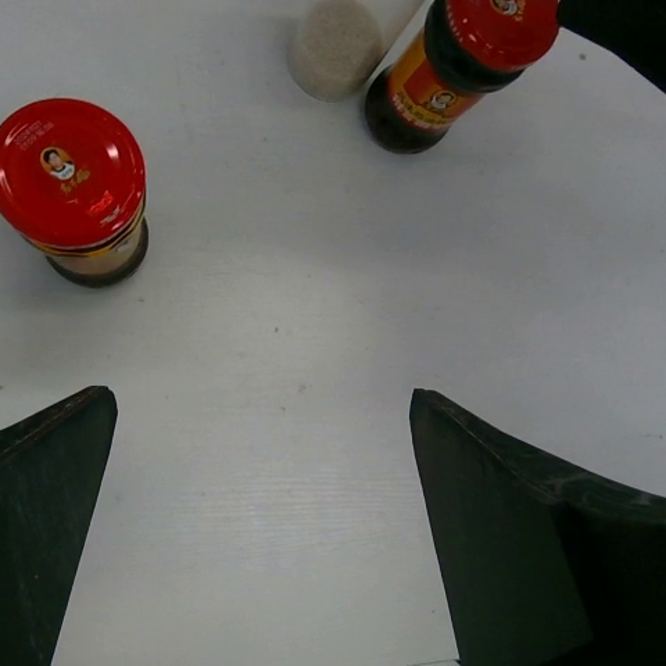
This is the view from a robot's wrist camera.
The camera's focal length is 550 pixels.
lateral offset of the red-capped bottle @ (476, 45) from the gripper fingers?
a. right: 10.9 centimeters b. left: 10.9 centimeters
a
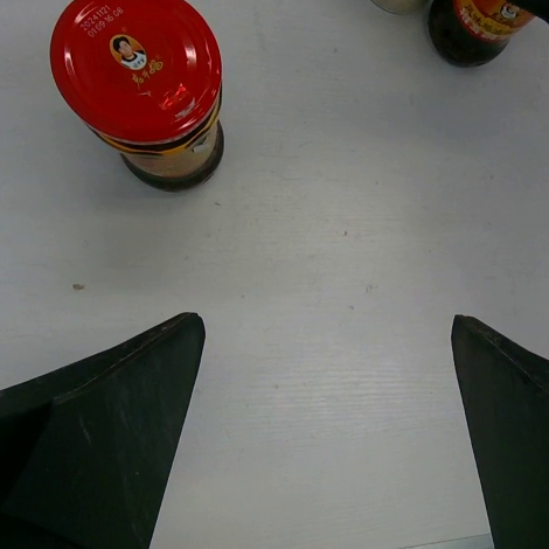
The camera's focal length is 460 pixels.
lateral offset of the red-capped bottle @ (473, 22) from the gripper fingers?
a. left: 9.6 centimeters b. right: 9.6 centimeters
b
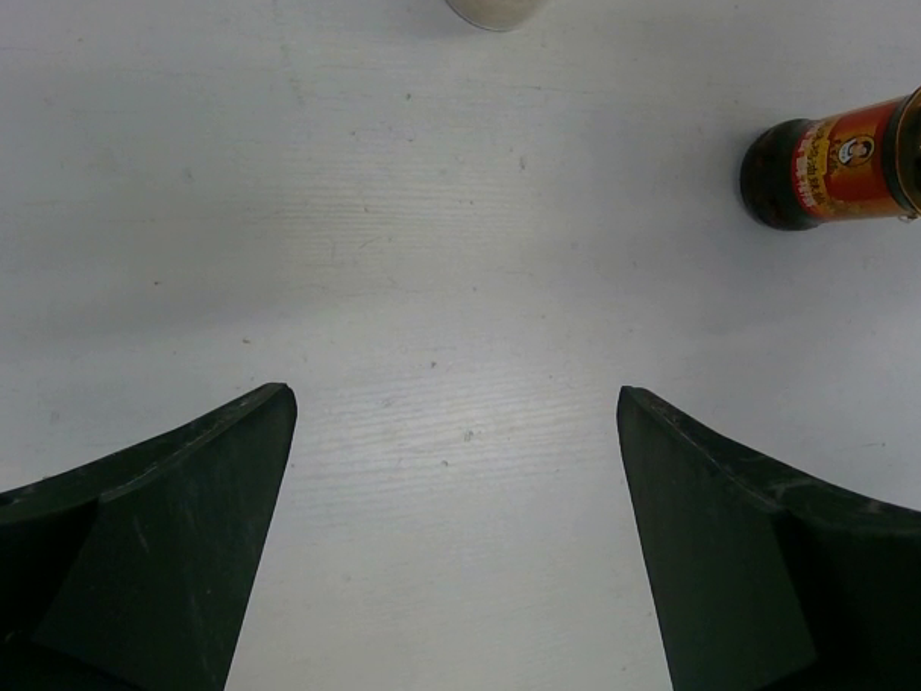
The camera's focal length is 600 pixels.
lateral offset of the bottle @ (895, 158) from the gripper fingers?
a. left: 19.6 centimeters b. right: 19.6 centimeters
b
